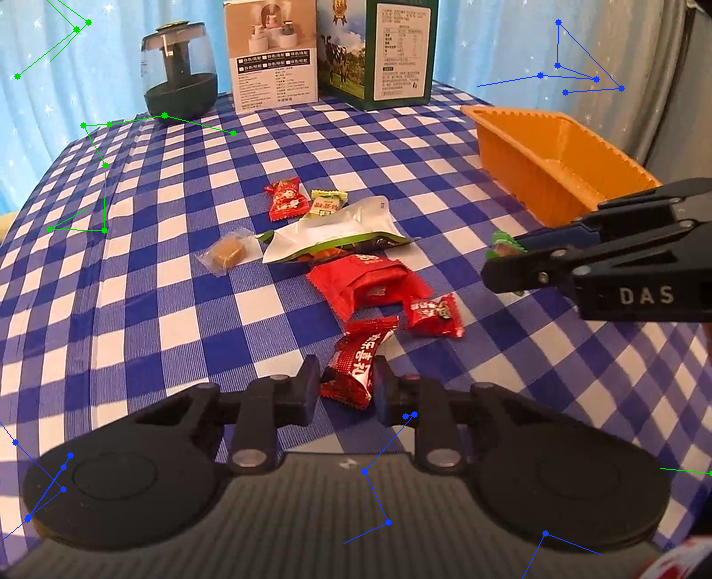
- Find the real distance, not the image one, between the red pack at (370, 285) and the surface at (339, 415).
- Somewhere around 76 mm.
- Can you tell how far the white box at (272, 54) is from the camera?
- Maybe 389 mm.
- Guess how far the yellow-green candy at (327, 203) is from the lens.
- Around 265 mm.
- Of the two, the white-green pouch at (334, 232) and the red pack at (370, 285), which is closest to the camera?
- I'd say the red pack.
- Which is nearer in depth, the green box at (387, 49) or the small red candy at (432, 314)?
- Closer: the small red candy
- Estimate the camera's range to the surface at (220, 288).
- I'd estimate 216 mm.
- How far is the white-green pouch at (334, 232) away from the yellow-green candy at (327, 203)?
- 48 mm or so.
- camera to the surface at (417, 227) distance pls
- About 266 mm.
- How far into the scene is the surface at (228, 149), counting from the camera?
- That's 350 mm.
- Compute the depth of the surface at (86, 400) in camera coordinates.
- Roughly 149 mm.
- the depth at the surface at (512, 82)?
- About 723 mm.
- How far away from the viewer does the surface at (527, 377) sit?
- It's about 176 mm away.
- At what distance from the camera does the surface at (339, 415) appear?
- About 162 mm.
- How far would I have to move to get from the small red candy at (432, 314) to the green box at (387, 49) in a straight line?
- My estimate is 393 mm.
